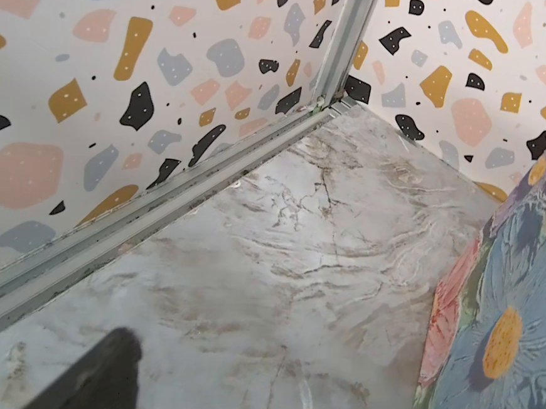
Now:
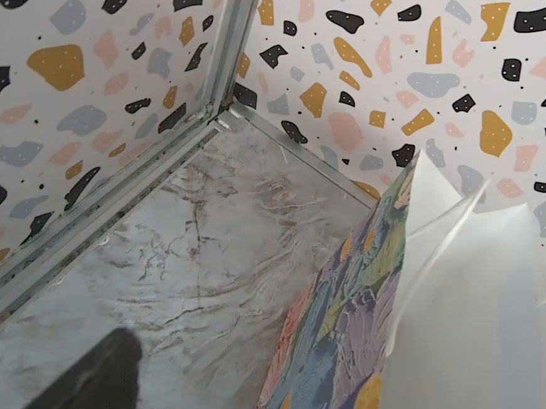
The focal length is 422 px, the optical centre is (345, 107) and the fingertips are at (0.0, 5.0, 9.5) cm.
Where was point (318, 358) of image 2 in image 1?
out of view
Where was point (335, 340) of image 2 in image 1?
out of view
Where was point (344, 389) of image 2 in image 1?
out of view
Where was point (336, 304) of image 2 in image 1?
out of view
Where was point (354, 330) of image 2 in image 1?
out of view
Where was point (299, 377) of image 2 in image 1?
[522, 285]
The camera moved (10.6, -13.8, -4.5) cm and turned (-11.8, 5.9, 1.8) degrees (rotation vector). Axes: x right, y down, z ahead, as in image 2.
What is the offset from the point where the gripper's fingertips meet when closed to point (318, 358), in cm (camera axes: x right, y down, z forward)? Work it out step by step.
Match in image 1: out of view, so can't triangulate
Estimated depth ≈ 27.1 cm
Right of the camera ≈ -1.7 cm
Down from the camera ≈ 15.1 cm
Offset = (right, down, depth) - fingertips = (-1.7, 15.1, 27.1) - (0.0, 5.0, 9.5) = (-1.7, 10.1, 17.6) cm
Is that point where the fingertips would close? no
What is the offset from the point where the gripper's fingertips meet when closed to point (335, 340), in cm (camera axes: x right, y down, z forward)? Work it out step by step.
Match in image 1: out of view, so can't triangulate
Estimated depth ≈ 25.8 cm
Right of the camera ≈ -0.6 cm
Down from the camera ≈ 13.3 cm
Offset = (right, down, depth) - fingertips = (-0.6, 13.3, 25.8) - (0.0, 5.0, 9.5) = (-0.6, 8.3, 16.3) cm
Is that point where the fingertips would close? no
